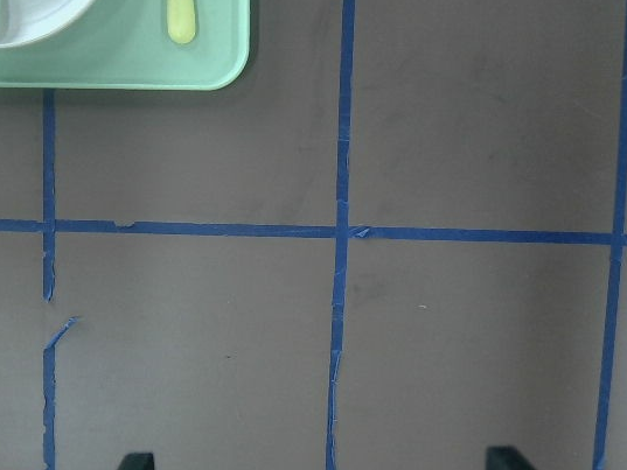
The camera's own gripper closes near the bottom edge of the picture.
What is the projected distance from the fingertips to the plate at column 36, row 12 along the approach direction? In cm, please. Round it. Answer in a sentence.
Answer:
Moving straight along its axis, the tool tip reaches the level of the plate at column 36, row 12 after 30 centimetres.
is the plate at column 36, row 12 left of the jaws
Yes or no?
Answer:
yes
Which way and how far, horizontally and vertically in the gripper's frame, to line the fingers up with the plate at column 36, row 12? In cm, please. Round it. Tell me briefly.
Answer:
Shift 21 centimetres to the left and 23 centimetres up.
